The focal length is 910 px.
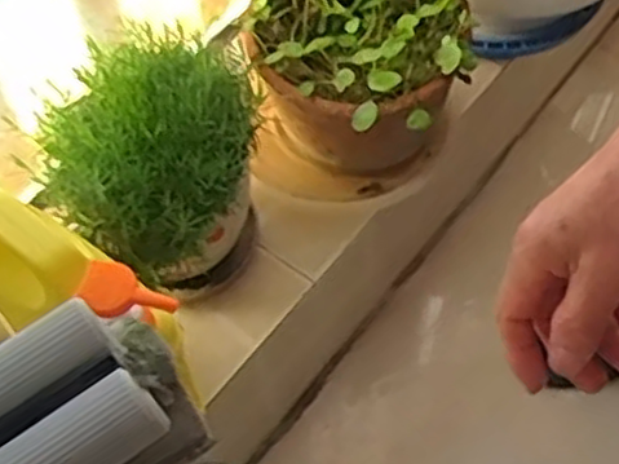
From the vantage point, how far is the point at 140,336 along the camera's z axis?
13.58 inches

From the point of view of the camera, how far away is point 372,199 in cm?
80.2

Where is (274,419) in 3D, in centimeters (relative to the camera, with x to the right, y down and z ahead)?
(-3.4, 18.3, 88.6)

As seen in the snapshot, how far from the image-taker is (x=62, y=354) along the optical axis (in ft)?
1.09

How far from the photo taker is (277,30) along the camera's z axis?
74.9cm

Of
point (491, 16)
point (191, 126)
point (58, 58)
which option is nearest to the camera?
point (191, 126)

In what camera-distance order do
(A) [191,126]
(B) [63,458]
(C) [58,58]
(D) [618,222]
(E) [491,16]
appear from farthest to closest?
(E) [491,16] → (C) [58,58] → (A) [191,126] → (D) [618,222] → (B) [63,458]

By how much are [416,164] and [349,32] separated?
0.15 meters

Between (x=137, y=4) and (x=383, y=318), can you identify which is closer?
(x=137, y=4)

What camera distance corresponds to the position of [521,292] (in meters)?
0.43

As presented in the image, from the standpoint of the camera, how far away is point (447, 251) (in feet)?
3.24

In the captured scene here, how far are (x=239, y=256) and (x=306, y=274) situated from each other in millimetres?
59

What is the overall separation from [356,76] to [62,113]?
22.3 cm

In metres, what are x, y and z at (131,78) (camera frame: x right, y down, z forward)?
(-0.131, -0.113, 0.676)

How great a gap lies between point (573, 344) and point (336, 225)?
1.289 ft

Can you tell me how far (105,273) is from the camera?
49.3cm

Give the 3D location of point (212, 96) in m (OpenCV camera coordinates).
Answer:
(-0.069, -0.097, 0.657)

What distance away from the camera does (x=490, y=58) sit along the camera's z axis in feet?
2.96

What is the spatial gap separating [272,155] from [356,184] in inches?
3.15

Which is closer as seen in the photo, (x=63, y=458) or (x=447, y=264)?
(x=63, y=458)

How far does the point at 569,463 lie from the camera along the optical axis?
2.999 ft

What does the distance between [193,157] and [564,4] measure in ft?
1.32
